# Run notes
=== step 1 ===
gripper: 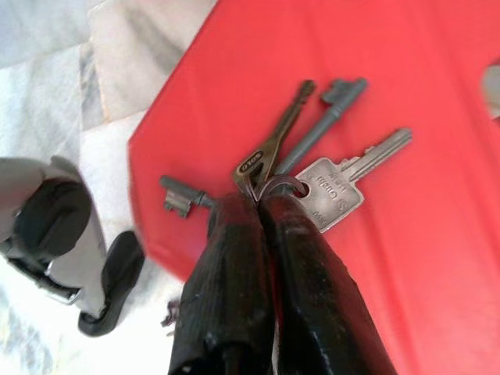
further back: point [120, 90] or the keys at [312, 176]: point [120, 90]
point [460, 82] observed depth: 0.12 m
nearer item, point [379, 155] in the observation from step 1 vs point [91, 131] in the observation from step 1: point [379, 155] in the observation from step 1
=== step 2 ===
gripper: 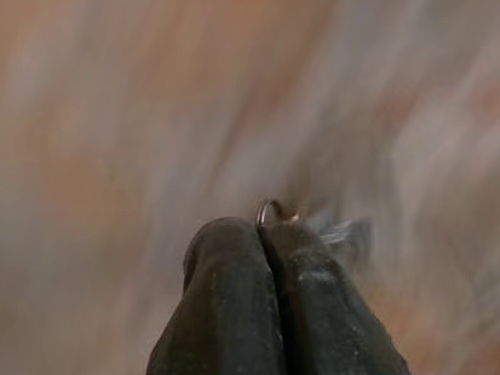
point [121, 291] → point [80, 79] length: 0.10 m
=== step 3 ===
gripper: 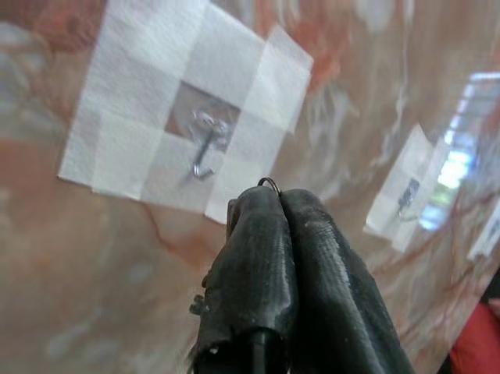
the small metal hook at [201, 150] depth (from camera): 0.16 m
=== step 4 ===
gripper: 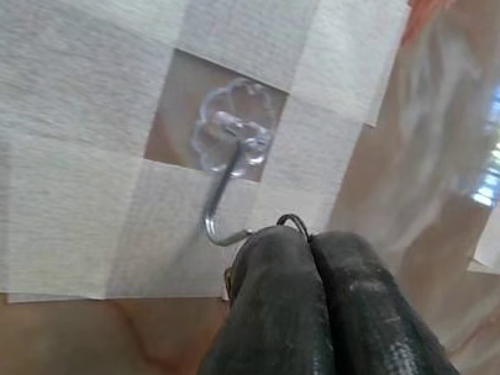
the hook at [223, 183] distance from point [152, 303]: 0.04 m
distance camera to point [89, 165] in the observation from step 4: 0.10 m
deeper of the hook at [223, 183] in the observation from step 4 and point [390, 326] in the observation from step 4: the hook at [223, 183] in the observation from step 4
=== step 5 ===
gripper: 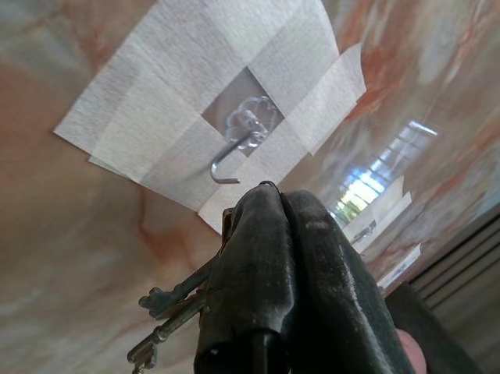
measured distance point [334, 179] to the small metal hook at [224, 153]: 0.10 m
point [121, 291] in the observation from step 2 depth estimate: 0.21 m
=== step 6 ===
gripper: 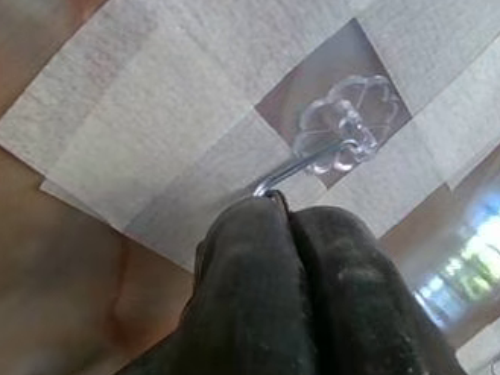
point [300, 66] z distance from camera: 0.11 m
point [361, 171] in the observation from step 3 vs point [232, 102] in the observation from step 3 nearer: point [232, 102] in the observation from step 3
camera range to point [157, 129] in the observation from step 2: 0.17 m
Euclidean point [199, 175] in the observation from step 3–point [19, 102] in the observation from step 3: 0.08 m
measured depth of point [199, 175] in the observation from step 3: 0.16 m
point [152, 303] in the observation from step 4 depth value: 0.13 m
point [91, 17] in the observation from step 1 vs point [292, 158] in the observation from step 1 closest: point [292, 158] in the observation from step 1
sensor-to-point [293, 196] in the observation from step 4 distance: 0.14 m
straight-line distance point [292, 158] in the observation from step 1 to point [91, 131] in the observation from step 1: 0.64 m
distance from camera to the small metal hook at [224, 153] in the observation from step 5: 0.13 m
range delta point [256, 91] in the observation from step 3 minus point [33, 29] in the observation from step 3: 0.05 m
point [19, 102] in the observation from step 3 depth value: 0.11 m
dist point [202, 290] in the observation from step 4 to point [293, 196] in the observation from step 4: 0.04 m
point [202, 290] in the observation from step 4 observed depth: 0.13 m
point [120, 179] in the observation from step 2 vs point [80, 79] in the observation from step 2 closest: point [80, 79] in the observation from step 2
